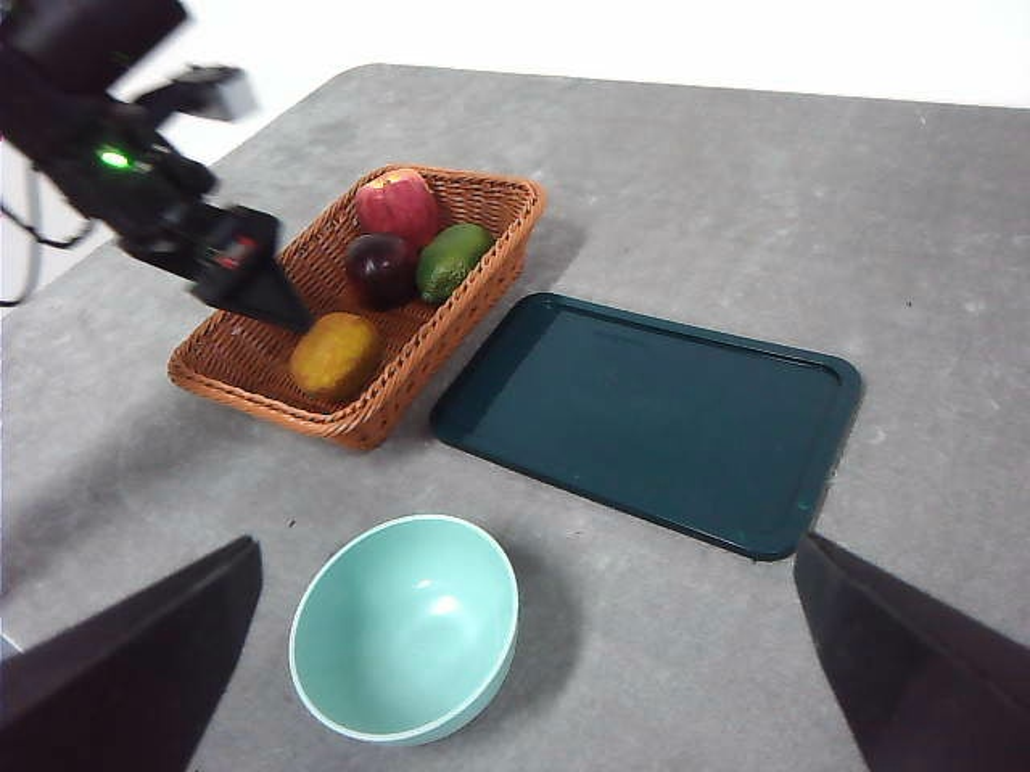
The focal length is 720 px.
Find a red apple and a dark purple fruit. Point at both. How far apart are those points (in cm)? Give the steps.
Red apple: pixel (399, 205), depth: about 60.9 cm
Dark purple fruit: pixel (380, 264), depth: about 57.6 cm
Offset in the image plane: about 5.6 cm
Depth offset = 60.9 - 57.6 = 3.3 cm
Straight-line distance = sqrt(offset in the image plane^2 + depth offset^2) = sqrt(5.6^2 + 3.3^2) = 6.5 cm
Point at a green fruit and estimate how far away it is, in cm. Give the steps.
Location: (453, 261)
Edges: (418, 294), (476, 225)
Span in pixels = sqrt((476 - 418)^2 + (294 - 225)^2) = 90 px
Real span: about 7.5 cm
Depth = focal length * real span / span in pixels = 720 * 7.5 / 90 = 60.0 cm
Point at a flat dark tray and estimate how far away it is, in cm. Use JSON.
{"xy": [646, 418], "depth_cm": 48.9}
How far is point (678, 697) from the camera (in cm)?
36.9
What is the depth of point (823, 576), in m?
0.111
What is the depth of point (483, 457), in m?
0.498
